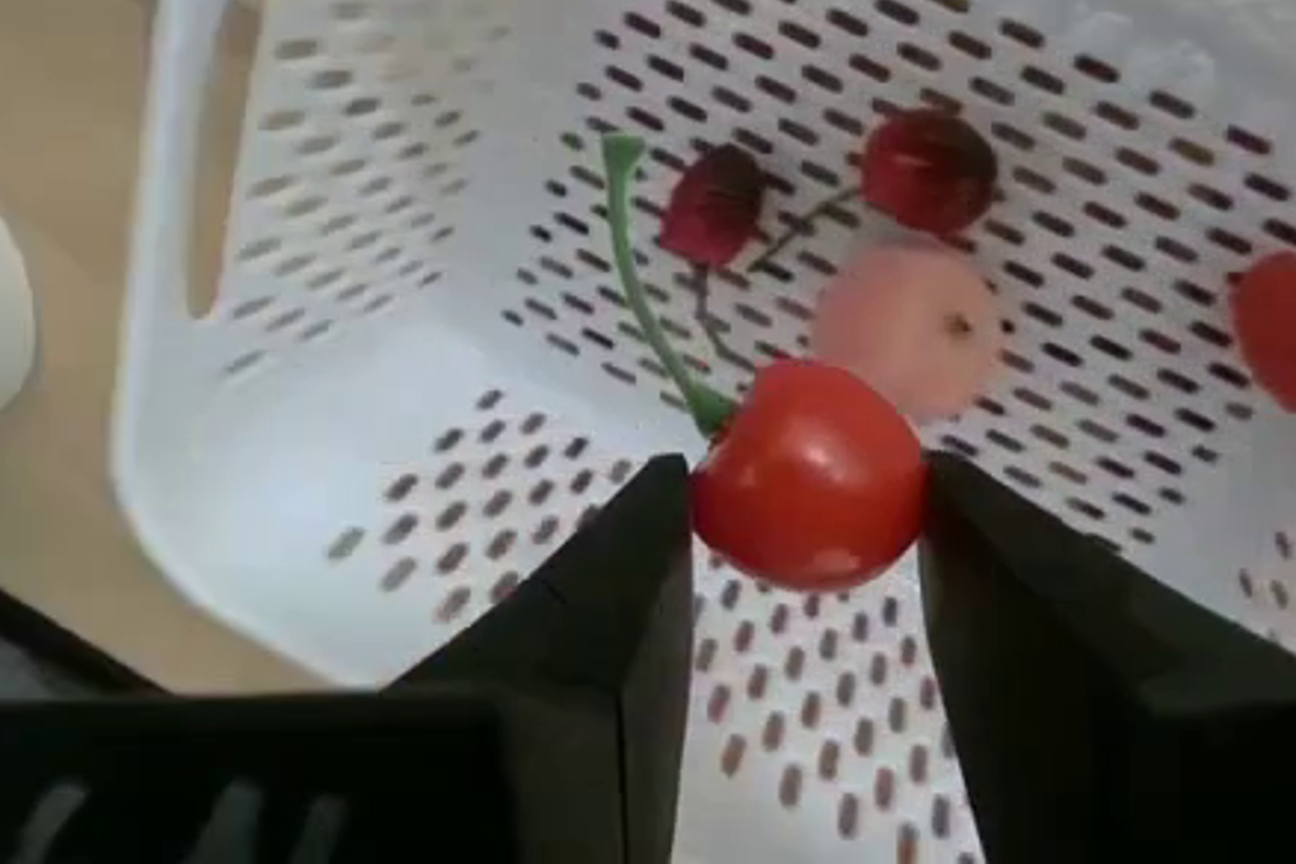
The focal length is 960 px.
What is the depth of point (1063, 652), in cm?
6.6
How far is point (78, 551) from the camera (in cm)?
30.5
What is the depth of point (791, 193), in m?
0.191
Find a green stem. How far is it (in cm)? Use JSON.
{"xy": [637, 273], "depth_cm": 20.4}
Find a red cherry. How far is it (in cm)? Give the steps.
Location: (809, 474)
Edges: (761, 579), (877, 390)
Span in pixels = sqrt((877 - 761)^2 + (579 - 390)^2) = 222 px
True span ≈ 2.3 cm
Distance = focal length * true span / span in pixels = 960 * 2.3 / 222 = 9.9 cm
